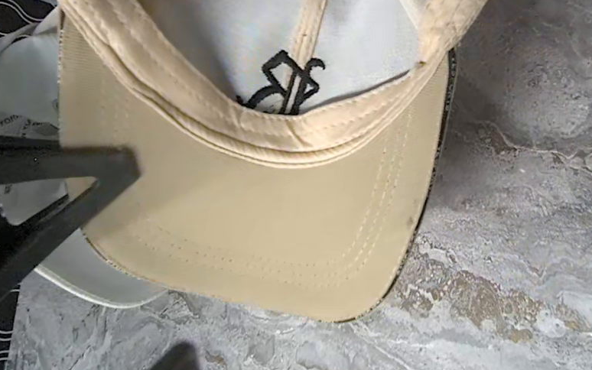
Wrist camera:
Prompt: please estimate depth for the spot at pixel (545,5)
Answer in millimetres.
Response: Depth: 299 mm.

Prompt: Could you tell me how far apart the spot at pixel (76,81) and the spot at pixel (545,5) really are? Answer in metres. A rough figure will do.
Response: The distance is about 0.27 m.

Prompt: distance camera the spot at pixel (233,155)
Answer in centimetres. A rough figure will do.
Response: Close to 29 cm.

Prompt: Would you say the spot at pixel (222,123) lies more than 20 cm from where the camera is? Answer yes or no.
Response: Yes

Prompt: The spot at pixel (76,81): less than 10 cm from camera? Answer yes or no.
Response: No

